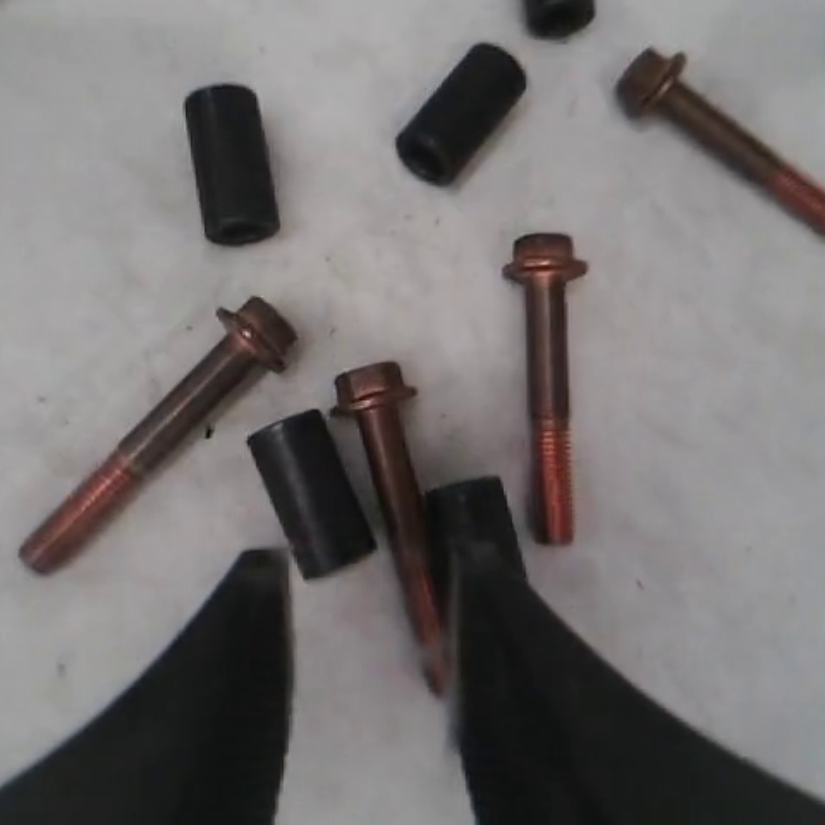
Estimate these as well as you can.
Work out how long the short sleeve is. Roughly is fine.
35 millimeters
Not the length, the width: how wide is the short sleeve? Roughly is fine.
18 millimeters
From this vantage point, how far off is the short sleeve? Roughly is fine.
184 millimeters
